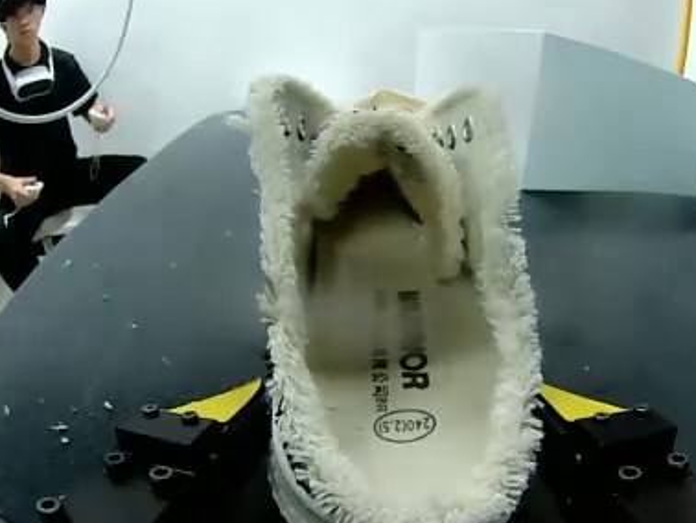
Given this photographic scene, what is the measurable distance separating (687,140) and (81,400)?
545 mm

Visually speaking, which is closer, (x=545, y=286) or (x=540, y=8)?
(x=545, y=286)

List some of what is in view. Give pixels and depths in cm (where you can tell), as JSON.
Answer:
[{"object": "fleecy tongue", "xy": [380, 166]}, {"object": "cream insole", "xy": [404, 369], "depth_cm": 12.2}]

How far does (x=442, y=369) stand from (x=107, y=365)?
14.0 cm

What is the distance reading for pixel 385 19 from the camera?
128.6 centimetres

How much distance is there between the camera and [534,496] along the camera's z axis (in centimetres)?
9.7

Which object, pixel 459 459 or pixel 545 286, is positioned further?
pixel 545 286

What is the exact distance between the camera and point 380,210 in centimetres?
17.7

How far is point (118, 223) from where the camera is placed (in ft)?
0.856

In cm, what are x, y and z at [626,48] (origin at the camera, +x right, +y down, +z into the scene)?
(122.3, -96.7, 121.9)

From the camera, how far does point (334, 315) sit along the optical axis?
0.147 metres

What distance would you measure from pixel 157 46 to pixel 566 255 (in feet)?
5.447

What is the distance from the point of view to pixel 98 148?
146.6cm

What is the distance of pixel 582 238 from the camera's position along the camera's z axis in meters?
0.239

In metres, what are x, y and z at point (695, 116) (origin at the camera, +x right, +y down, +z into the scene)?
(0.372, -0.159, 0.275)

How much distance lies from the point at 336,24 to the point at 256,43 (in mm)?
316

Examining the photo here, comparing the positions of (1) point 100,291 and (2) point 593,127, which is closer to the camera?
(1) point 100,291

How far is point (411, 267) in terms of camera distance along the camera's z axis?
0.161 m
